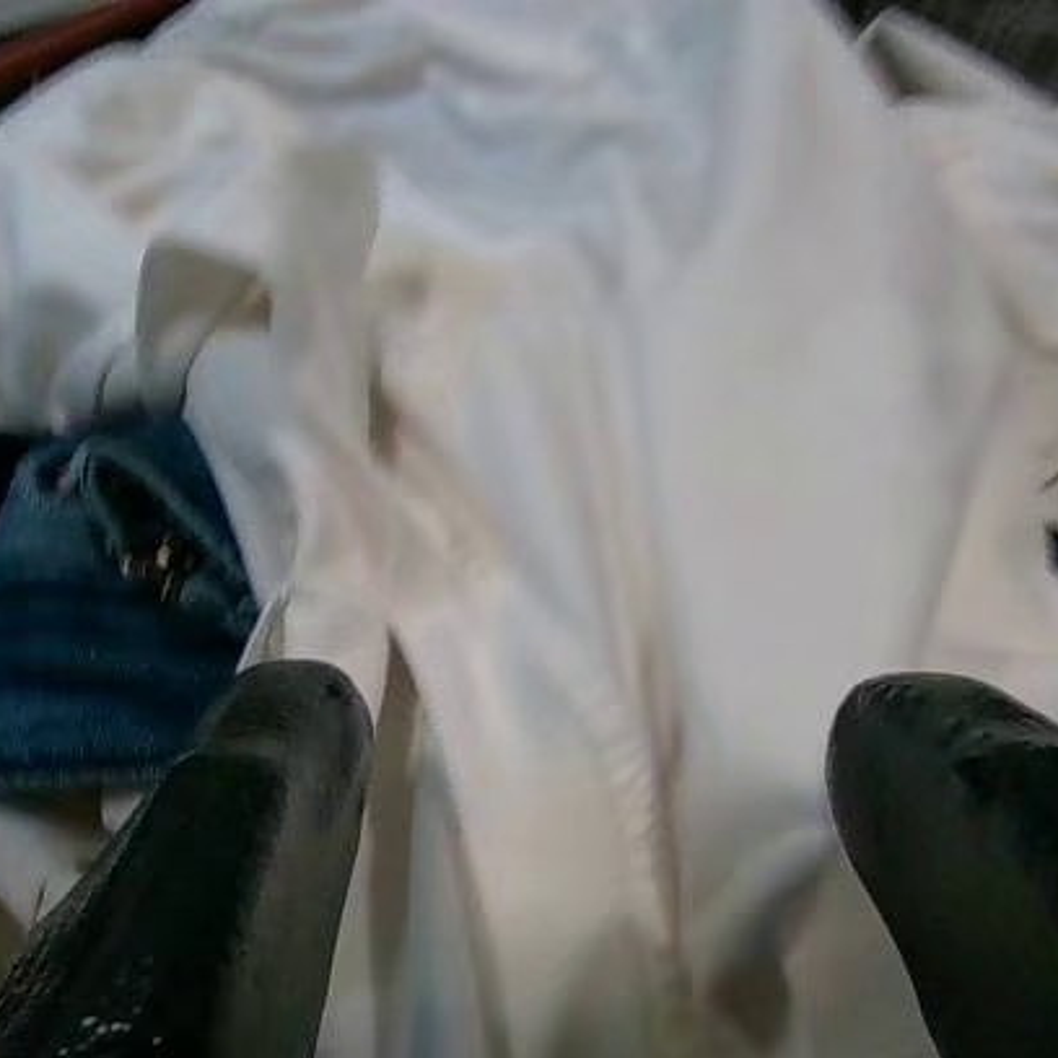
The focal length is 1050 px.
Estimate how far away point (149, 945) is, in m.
0.06
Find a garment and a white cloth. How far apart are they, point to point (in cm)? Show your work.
Garment: at (63, 615), depth ≈ 18.6 cm
White cloth: at (644, 369), depth ≈ 17.9 cm
Difference in the image plane ≈ 11.0 cm
Depth difference = 18.6 - 17.9 = 0.7 cm
Distance = sqrt(difference in the image plane^2 + depth difference^2) = sqrt(11.0^2 + 0.7^2) = 11.0 cm
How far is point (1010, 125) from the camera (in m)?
0.25
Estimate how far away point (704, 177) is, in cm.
23.3
